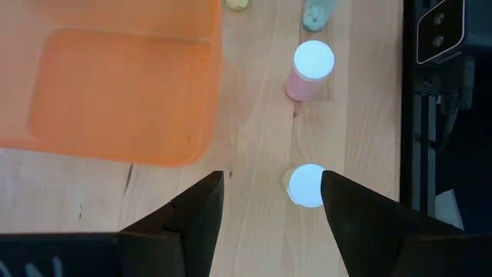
From the tips of the fingers, how far is it to the pink bottle? Tell me briefly.
Around 0.09 metres to the pink bottle.

would 0.08 metres of forward travel leave the gripper short of the orange bin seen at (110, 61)
Answer yes or no.
Yes.

Test item: indicate whether the orange bin is located left or right of the gripper. Answer in a sentence.
I'm going with left.

Given the wrist camera frame, should the end effector be moved up or down to point directly at the orange bin? Answer in a sentence.
Move up in the image.

